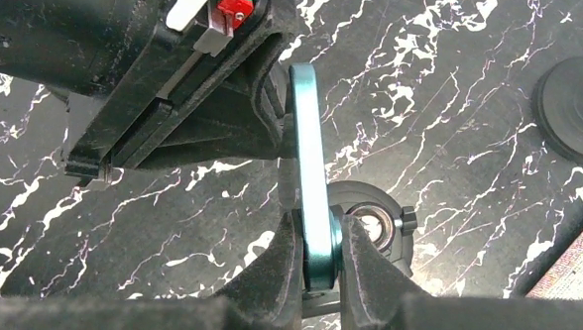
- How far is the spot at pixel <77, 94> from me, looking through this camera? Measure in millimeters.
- 150 mm
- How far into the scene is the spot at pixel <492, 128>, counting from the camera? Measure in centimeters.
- 39.9 cm
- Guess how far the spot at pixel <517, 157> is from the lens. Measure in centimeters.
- 39.1 cm
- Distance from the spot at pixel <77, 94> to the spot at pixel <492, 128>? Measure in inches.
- 14.4 in
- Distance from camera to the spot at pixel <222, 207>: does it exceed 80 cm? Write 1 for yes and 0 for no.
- 0
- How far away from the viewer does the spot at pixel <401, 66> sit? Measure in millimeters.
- 419 mm
